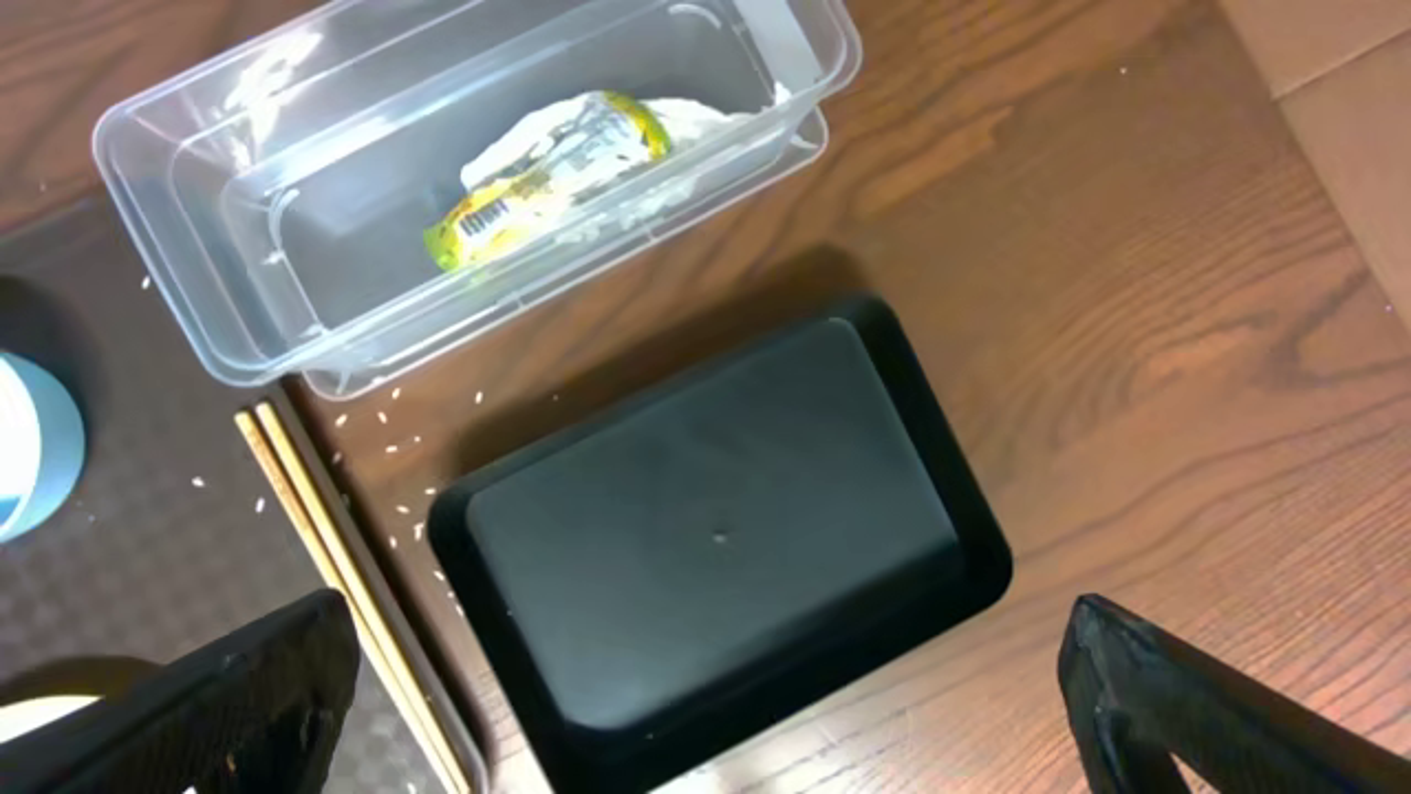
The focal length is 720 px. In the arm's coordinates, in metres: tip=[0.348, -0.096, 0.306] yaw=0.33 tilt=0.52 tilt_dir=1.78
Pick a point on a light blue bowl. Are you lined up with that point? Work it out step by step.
Light blue bowl: pixel (40, 422)
Where the gripper would land: (661, 503)
Offset right in the image ≈ -0.306 m
Offset up in the image ≈ 0.039 m
Image right, in the arm's axes = (cos(yaw), sin(yaw)) = (cos(0.33), sin(0.33)) = (0.946, 0.324)
Image up, in the arm's axes = (-sin(yaw), cos(yaw)) = (-0.324, 0.946)
Move = offset right × image right + offset up × image up = -0.306 × (0.946, 0.324) + 0.039 × (-0.324, 0.946) = (-0.302, -0.062) m
Goal = tip + move = (0.348, -0.096) + (-0.302, -0.062) = (0.046, -0.158) m
Distance to move = √((-0.302)² + (-0.062)²) = 0.308 m
Lined up (within 0.02 m)? 0.308 ≥ 0.02, so no
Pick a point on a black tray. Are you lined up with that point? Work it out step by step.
Black tray: pixel (733, 541)
Where the gripper would land: (661, 503)
Offset right in the image ≈ 0.040 m
Offset up in the image ≈ -0.021 m
Image right, in the arm's axes = (cos(yaw), sin(yaw)) = (cos(0.33), sin(0.33)) = (0.946, 0.324)
Image up, in the arm's axes = (-sin(yaw), cos(yaw)) = (-0.324, 0.946)
Move = offset right × image right + offset up × image up = 0.040 × (0.946, 0.324) + (-0.021) × (-0.324, 0.946) = (0.045, -0.007) m
Goal = tip + move = (0.348, -0.096) + (0.045, -0.007) = (0.393, -0.103) m
Distance to move = √(0.045² + (-0.007)²) = 0.046 m
Lined up (within 0.02 m)? 0.046 ≥ 0.02, so no
